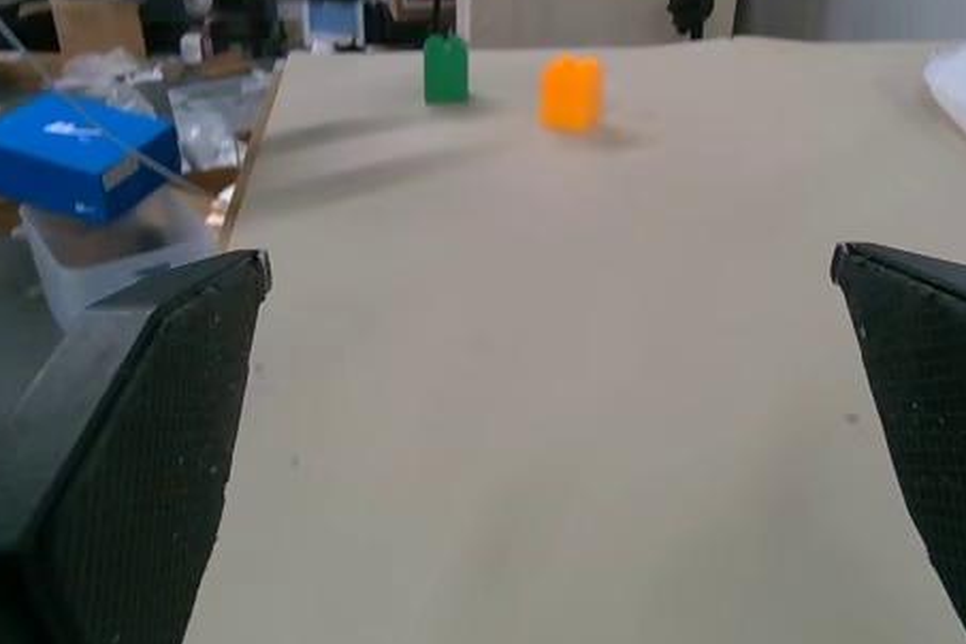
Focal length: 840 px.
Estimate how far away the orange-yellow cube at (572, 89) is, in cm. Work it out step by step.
Real size: about 4.6 cm
Edge pixels: (569, 130), (575, 58)
Size in pixels = sqrt((575 - 569)^2 + (130 - 58)^2) = 72 px
Distance = focal length * real size / size in pixels = 840 * 4.6 / 72 = 53.7 cm
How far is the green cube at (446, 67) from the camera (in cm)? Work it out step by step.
Real size: about 4.6 cm
Edge pixels: (446, 37), (446, 103)
Size in pixels = 103 - 37 = 66 px
Distance = focal length * real size / size in pixels = 840 * 4.6 / 66 = 58.5 cm
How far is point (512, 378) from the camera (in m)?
0.319
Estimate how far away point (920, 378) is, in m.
0.085
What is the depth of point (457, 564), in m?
0.240
